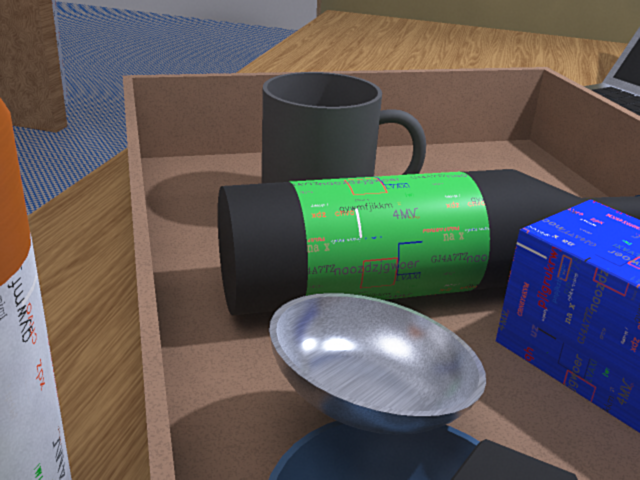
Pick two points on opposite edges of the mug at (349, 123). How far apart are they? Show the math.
Real span ≈ 11.2 cm
Endpoints: (262, 129), (416, 119)
Apparent span = √((416 − 262)² + (129 − 119)²) = 154 px
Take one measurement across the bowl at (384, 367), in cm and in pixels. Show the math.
Real span ≈ 9.1 cm
Endpoints: (270, 337), (481, 394)
Apparent span = √((481 − 270)² + (394 − 337)²) = 219 px
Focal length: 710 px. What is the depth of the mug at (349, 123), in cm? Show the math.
Depth = focal length × real span / apparent span = 710 × 11.2 / 154 = 51.6 cm
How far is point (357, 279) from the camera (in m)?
0.40
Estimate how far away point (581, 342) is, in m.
0.36
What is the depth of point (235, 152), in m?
0.64
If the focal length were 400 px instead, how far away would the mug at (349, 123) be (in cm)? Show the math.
Depth = focal length × real span / apparent span = 400 × 11.2 / 154 = 29.1 cm
